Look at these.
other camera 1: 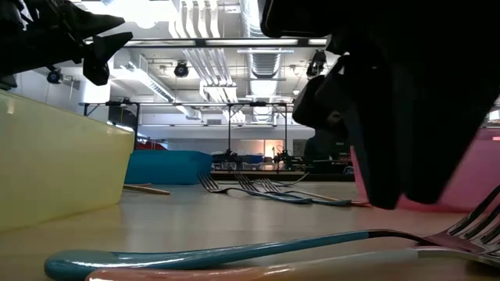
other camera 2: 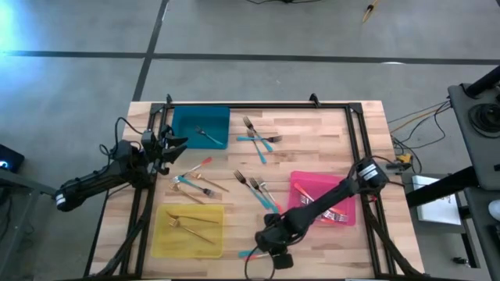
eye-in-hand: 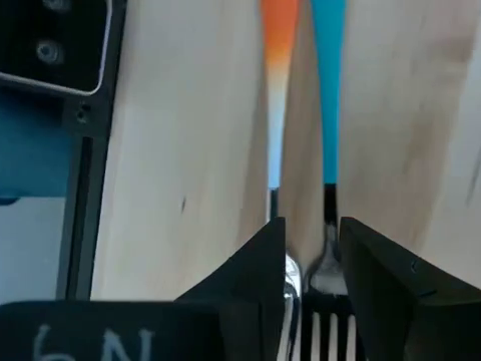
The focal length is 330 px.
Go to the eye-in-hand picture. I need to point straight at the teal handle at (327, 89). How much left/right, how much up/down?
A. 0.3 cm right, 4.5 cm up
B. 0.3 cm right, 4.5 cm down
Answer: A
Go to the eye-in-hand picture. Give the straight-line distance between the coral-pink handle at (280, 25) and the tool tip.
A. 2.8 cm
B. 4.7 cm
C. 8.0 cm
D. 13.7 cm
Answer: C
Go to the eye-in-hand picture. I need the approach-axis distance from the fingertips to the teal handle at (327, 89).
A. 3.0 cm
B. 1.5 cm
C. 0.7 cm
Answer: A
